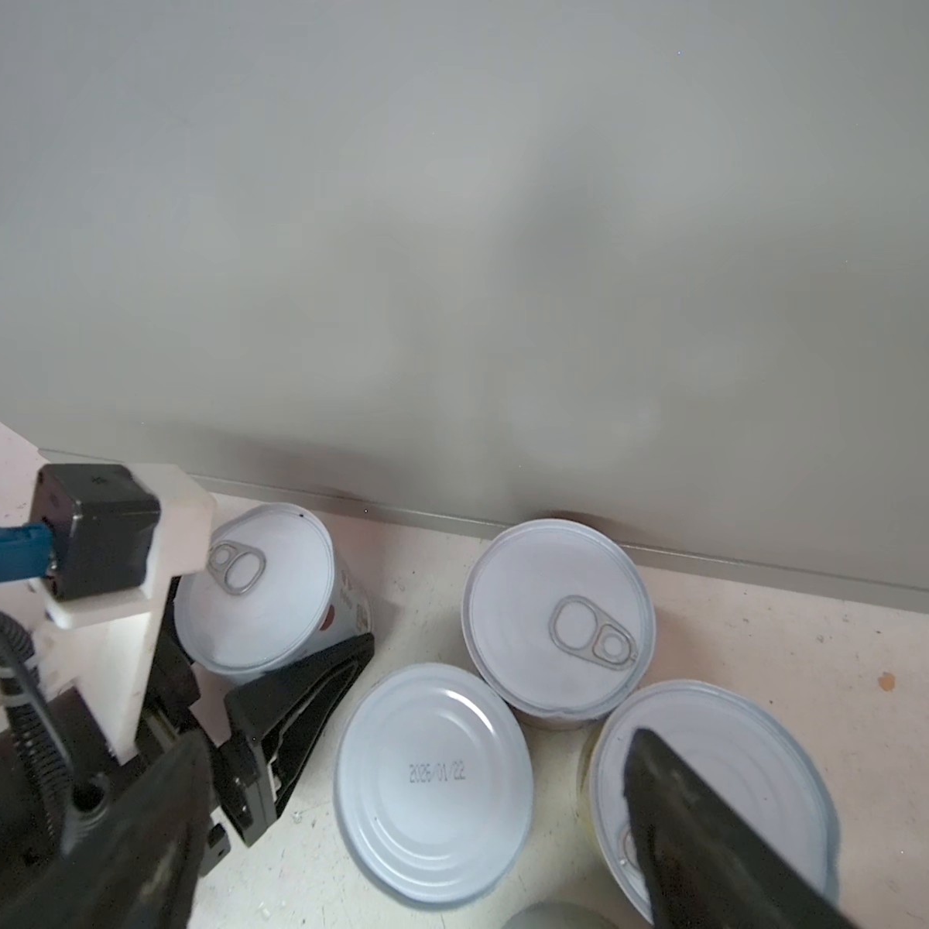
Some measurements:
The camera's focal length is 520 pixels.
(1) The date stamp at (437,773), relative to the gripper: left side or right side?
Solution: Right.
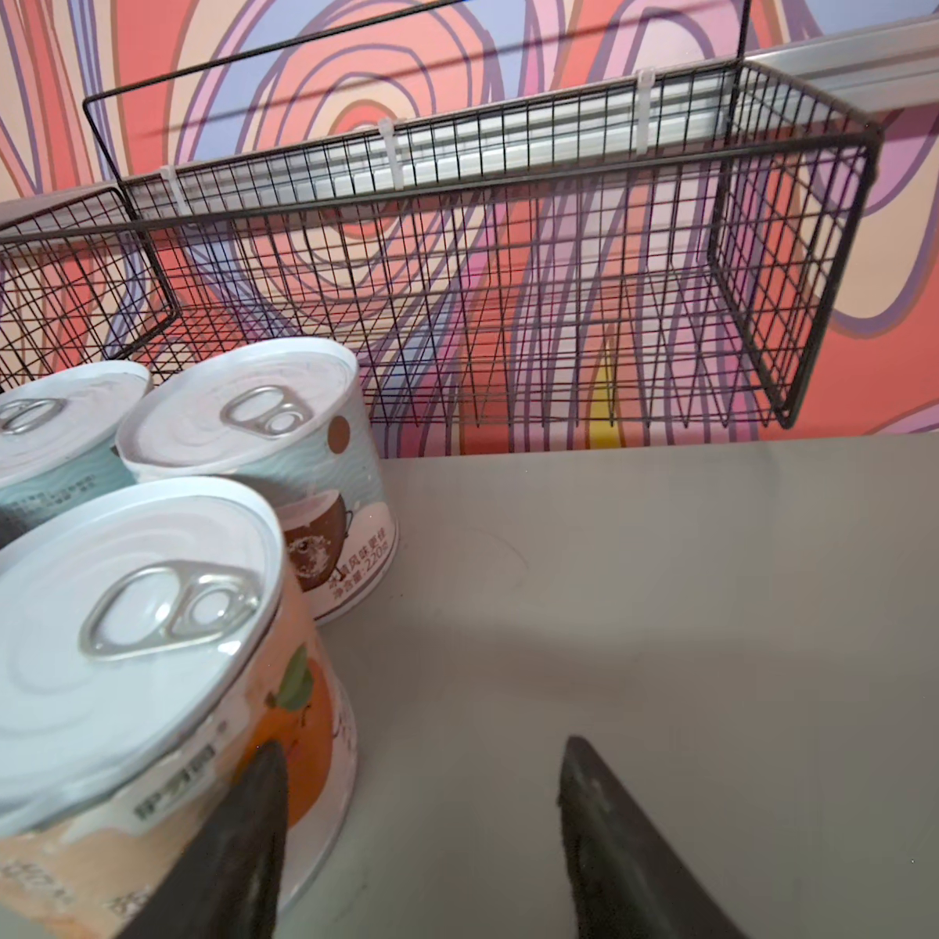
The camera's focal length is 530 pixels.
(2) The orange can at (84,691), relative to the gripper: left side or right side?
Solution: Left.
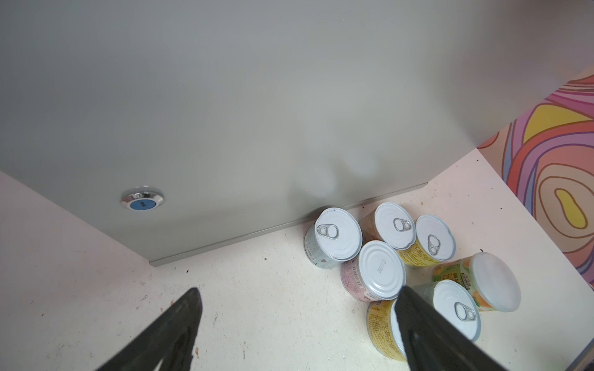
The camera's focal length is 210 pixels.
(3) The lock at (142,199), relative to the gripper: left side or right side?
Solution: Left.
